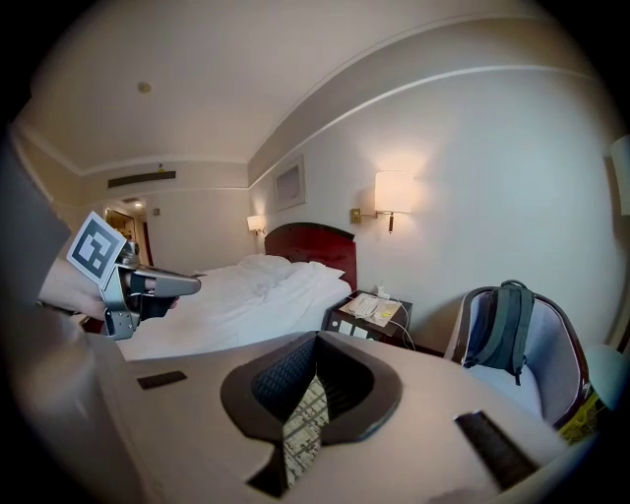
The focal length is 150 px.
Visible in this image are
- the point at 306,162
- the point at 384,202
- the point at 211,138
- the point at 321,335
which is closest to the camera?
the point at 321,335

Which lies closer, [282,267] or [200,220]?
[282,267]

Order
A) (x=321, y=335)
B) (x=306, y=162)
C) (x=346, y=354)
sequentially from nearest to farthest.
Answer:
1. (x=346, y=354)
2. (x=321, y=335)
3. (x=306, y=162)

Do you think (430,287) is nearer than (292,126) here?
Yes

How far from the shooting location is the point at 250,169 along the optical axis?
2.931m

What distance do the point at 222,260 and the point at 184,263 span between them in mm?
821

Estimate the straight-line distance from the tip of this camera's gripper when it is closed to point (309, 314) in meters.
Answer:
0.993

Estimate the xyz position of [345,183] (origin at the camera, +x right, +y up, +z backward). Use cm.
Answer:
(28.4, 67.8, -128.0)

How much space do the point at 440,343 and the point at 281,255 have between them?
2.290 meters

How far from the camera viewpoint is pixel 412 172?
0.847m

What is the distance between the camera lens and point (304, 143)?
60.96 inches

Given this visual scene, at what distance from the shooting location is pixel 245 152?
2.604 meters

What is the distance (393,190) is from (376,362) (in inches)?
38.36

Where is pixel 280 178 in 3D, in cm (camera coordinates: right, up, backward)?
(-52.1, 118.3, -206.8)

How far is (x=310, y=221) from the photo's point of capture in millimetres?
1737

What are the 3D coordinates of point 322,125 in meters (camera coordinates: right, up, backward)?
(0.087, 1.427, -1.303)

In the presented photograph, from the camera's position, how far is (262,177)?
2536 millimetres

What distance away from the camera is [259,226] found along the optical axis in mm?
2776

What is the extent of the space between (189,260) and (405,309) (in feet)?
11.894

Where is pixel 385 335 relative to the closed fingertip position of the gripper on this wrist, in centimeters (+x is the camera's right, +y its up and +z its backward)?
(41.6, -40.0, -64.2)

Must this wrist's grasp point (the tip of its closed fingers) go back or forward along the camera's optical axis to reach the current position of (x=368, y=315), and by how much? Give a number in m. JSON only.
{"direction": "forward", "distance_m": 0.799}

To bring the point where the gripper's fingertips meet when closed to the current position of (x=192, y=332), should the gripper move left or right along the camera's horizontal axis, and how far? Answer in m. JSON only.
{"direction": "left", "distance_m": 0.660}

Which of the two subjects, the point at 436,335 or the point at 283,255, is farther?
the point at 283,255

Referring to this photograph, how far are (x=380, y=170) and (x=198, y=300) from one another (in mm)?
1796

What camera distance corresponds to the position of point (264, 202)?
2592 millimetres

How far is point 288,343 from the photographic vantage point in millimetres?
88

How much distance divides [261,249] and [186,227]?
1.662 meters
